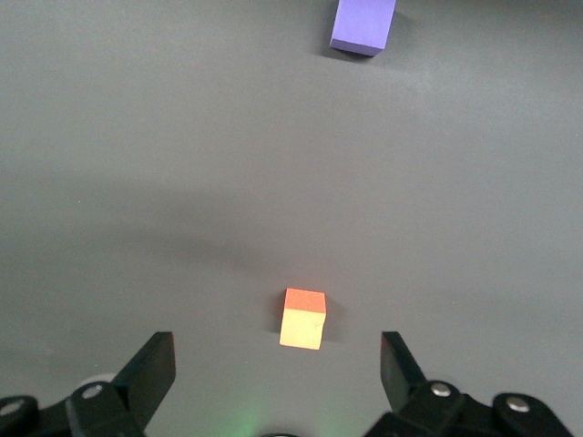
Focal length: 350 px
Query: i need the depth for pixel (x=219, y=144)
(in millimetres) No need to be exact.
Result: 499 mm
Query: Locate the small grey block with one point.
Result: small grey block not visible
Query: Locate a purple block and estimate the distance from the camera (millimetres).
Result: (x=362, y=26), 404 mm
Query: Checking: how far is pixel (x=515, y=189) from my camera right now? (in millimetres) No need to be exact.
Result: 503 mm
